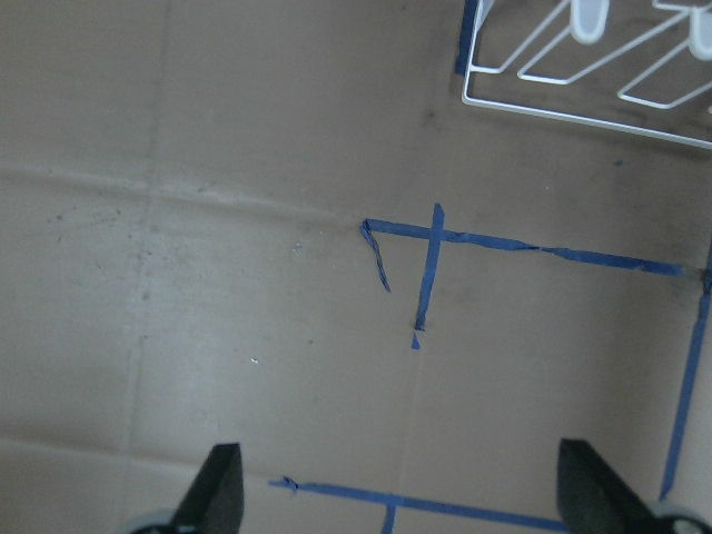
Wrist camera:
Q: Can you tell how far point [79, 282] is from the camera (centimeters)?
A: About 46.2 cm.
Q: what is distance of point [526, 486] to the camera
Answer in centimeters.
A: Estimated at 46.5 cm.
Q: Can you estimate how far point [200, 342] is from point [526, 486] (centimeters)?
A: Close to 32.0 cm.
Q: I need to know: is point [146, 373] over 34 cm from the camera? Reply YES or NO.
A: YES
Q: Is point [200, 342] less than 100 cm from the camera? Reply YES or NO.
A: YES
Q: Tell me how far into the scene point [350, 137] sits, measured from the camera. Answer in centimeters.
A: 44.6 cm or so.
